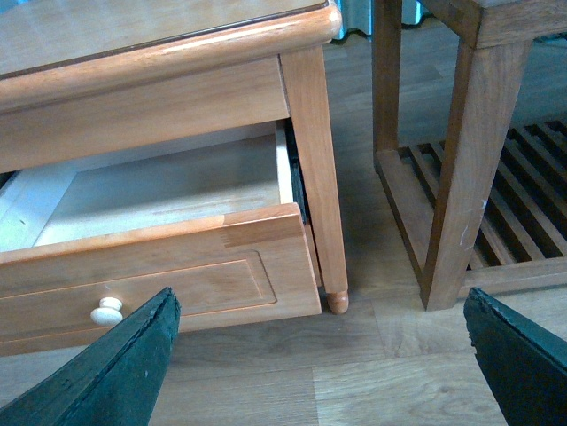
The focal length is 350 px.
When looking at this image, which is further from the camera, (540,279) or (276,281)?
(540,279)

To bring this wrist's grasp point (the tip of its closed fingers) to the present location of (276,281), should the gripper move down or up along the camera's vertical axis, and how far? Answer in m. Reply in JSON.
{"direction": "down", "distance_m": 0.034}

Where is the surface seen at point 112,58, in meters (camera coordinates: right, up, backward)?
(-0.139, 0.129, -0.284)

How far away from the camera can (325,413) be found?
0.526 metres

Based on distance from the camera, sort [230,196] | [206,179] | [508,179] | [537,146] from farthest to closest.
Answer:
[537,146] > [508,179] > [206,179] > [230,196]

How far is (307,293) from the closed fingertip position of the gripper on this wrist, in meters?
0.229

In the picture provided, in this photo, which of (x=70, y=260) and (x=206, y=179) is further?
(x=206, y=179)

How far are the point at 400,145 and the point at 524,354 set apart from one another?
0.809m

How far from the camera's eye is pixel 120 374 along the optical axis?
7.1 cm

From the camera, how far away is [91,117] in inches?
12.75

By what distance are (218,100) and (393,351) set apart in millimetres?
472

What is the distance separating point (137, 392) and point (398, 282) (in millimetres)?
628

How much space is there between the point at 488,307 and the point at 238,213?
0.641ft

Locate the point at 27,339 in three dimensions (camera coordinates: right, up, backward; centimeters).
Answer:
(-26.4, -12.5, -35.9)

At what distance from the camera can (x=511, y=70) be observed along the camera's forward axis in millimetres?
307

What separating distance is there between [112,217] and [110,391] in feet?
1.449

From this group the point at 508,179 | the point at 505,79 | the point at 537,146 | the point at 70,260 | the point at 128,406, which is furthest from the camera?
the point at 537,146

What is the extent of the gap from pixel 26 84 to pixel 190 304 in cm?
23.3

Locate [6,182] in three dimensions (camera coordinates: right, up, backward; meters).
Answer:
(-0.348, 0.044, -0.437)

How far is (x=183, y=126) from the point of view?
0.336 metres

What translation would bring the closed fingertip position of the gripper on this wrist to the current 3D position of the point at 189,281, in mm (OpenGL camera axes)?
(-90, -33, -203)

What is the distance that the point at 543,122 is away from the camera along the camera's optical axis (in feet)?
2.609

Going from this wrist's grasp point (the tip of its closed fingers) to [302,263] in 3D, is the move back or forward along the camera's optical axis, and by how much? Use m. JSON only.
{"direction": "forward", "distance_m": 0.191}

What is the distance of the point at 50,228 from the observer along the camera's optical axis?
471 mm

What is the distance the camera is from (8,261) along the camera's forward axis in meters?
0.277

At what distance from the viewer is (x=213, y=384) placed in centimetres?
58.6

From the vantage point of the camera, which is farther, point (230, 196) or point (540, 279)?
point (540, 279)
